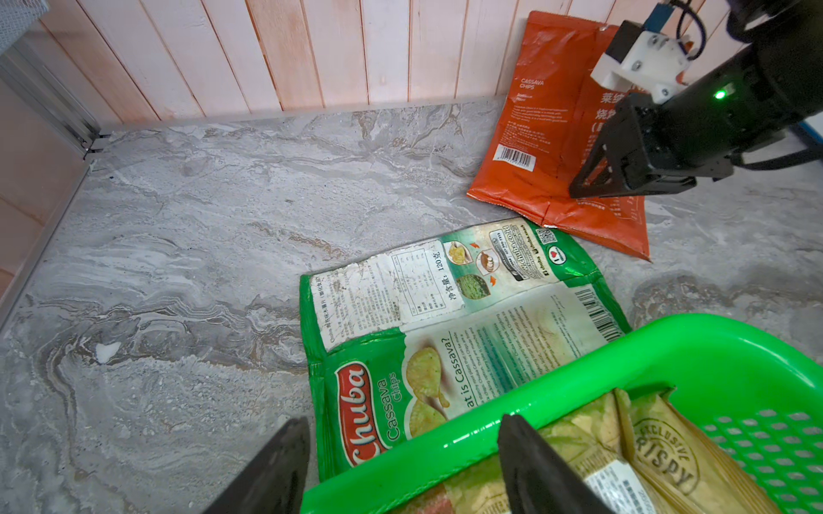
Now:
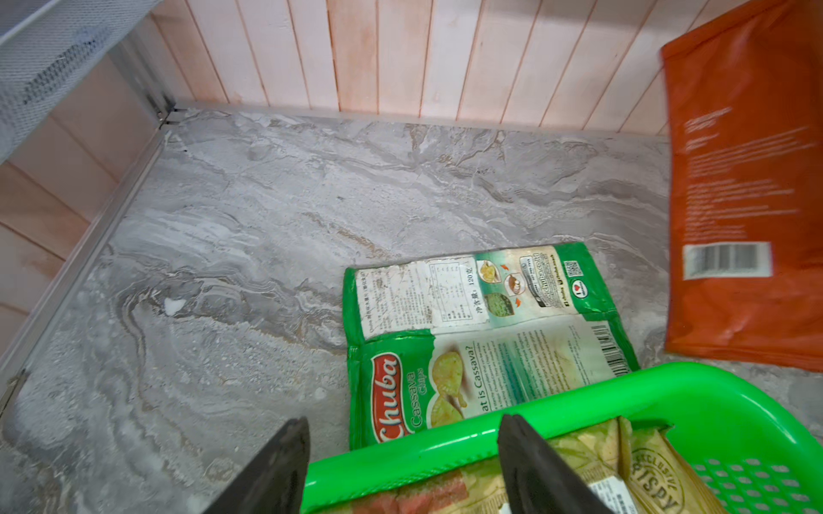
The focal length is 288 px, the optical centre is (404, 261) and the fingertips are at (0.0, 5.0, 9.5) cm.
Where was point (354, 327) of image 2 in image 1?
[314, 340]
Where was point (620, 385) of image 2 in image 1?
[612, 353]
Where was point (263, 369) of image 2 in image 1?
[216, 405]
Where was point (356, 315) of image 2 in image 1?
[315, 325]
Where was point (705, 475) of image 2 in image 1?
[717, 435]
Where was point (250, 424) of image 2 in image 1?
[205, 472]
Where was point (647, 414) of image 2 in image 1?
[645, 379]
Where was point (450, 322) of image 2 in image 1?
[421, 315]
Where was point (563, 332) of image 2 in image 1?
[545, 304]
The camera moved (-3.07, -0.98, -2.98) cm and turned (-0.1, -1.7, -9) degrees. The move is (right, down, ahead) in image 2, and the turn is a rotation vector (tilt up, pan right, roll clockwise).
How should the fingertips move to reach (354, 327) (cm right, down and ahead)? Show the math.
Same point in image 1: (314, 340)
Lens distortion: small
Without the rotation = (314, 340) rotated by (0.1, 1.7, 9) degrees = (312, 324)
Parallax in x = 312 − 354 = -42 px
Pixels from centre = 312 − 404 = -92 px
Depth = (focal length × move right − pixels from centre × move ahead) ÷ parallax = (288 × (-3.07) − (-92) × (-2.98)) ÷ (-42) = (-884.16 − 274.16) ÷ (-42) = -1158.32 ÷ (-42) = 27.6 cm
Right of the camera ≈ -4.8 cm
Down from the camera ≈ 5.9 cm
Offset = (right, down, depth) − fingertips = (-4.8, 5.9, 27.6) − (0.0, 5.0, 9.5) = (-4.8, 0.9, 18.1) cm
Between the fingers? no
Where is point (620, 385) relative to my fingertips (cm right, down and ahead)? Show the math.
Same point in image 1: (612, 353)
Lens distortion: small, but non-square pixels can throw off triangulation
Depth ≈ 19.1 cm
Right of the camera ≈ 14.3 cm
Down from the camera ≈ 7.7 cm
Offset = (right, down, depth) − fingertips = (14.3, 7.7, 19.1) − (0.0, 5.0, 9.5) = (14.3, 2.7, 9.6) cm
Between the fingers? no
